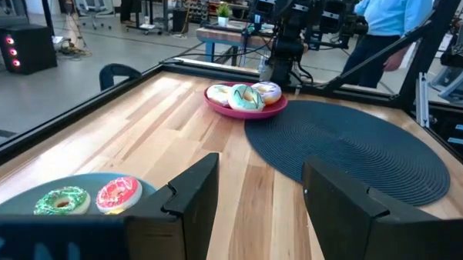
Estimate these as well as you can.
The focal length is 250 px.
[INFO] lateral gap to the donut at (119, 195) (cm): left 15
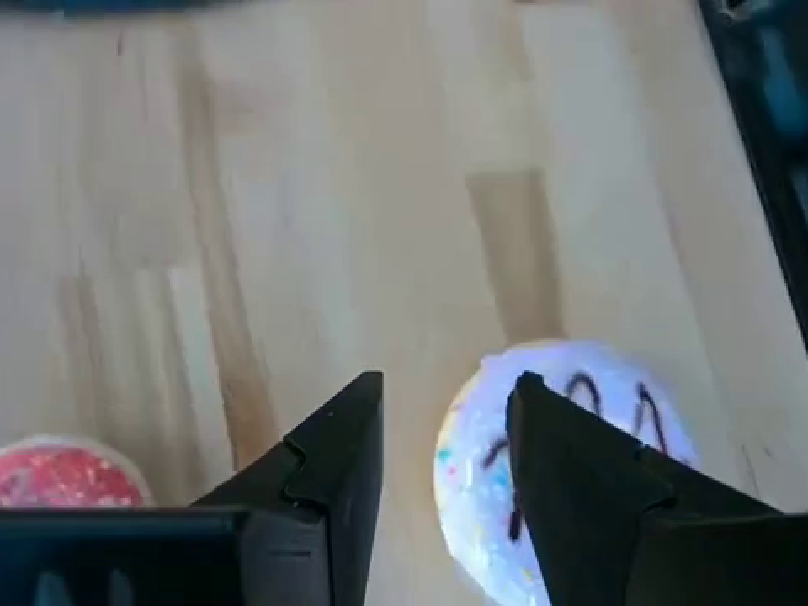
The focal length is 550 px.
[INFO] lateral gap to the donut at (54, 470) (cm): left 10
